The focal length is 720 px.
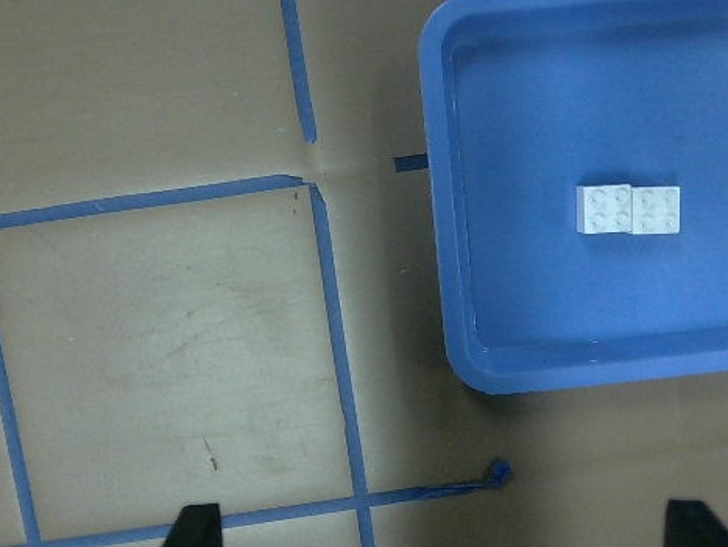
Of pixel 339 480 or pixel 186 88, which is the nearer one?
pixel 186 88

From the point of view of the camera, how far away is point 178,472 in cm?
53.4

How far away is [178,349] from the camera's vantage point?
520mm

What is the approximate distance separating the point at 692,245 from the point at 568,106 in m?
0.135

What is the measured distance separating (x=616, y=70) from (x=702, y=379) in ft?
0.763

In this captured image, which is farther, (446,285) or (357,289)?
(357,289)

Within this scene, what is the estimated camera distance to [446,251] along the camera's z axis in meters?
0.475

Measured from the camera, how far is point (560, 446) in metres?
0.530

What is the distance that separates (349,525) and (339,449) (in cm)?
5.9

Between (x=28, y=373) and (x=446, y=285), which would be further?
(x=28, y=373)

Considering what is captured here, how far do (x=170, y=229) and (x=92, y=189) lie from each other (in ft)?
0.195

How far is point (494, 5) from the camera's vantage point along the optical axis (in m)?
0.455

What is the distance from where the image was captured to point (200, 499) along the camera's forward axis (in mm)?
537

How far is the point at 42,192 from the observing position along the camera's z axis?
50.4cm

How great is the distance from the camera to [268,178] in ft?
1.645

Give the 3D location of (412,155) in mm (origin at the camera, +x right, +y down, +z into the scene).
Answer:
(34, -83, 498)

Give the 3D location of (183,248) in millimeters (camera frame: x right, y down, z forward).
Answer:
(-126, -18, 509)

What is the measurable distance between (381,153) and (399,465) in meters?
0.227

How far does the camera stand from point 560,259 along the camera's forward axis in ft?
1.667

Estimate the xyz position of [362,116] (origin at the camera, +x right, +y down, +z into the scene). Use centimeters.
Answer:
(-0.1, -10.9, 49.4)

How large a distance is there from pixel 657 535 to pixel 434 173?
0.323 metres
